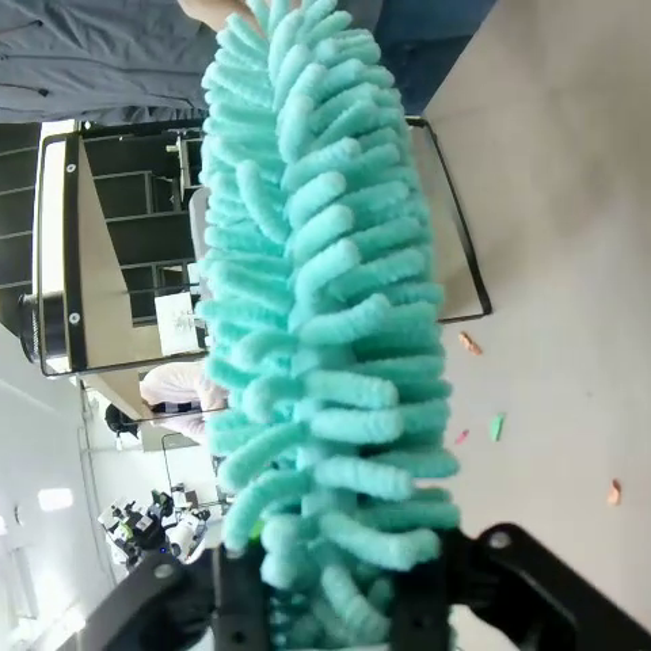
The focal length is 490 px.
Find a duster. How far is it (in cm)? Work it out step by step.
Pixel: (320, 312)
Opposite edges: (210, 334), (437, 313)
Size in pixels = √((437 - 210)² + (334 - 313)²) = 228 px
Physical size ≈ 5.5 cm
Distance from the camera = focal length · physical size / size in pixels = 490 · 5.5 / 228 = 11.8 cm
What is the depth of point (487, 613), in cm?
9.4
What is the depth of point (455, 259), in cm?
44.8
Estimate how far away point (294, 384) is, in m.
0.107
